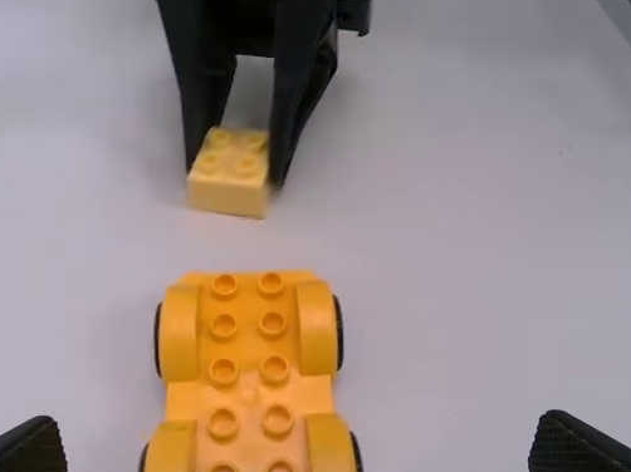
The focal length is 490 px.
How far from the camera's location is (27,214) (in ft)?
0.689

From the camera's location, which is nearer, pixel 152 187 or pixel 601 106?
pixel 152 187

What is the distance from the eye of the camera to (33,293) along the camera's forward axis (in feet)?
0.607

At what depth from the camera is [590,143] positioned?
0.898ft

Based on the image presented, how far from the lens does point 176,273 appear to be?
7.75 inches

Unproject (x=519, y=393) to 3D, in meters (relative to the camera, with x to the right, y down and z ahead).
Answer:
(0.074, 0.057, 0.176)

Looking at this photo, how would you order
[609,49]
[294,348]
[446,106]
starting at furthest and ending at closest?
1. [609,49]
2. [446,106]
3. [294,348]

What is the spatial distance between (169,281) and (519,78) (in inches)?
9.65

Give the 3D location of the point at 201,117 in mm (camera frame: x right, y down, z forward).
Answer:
(-49, -51, 213)

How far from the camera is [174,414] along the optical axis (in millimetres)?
142

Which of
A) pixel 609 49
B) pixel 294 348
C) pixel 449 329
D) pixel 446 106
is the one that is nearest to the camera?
pixel 294 348

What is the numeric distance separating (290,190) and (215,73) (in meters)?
0.063

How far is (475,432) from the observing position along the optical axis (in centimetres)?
16.6

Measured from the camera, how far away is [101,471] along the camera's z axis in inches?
5.78

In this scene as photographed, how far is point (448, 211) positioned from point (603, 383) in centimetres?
9.4

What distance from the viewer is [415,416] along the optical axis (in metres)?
0.168

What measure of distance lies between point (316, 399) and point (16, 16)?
1.035 feet

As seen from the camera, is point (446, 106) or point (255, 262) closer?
point (255, 262)

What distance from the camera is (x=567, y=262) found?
21.8 cm

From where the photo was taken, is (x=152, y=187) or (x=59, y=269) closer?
(x=59, y=269)

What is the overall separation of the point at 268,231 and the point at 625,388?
15.1 cm

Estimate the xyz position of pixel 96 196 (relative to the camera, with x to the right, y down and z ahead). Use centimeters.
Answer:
(-10.0, -1.8, 22.0)

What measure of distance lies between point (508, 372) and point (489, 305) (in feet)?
0.095
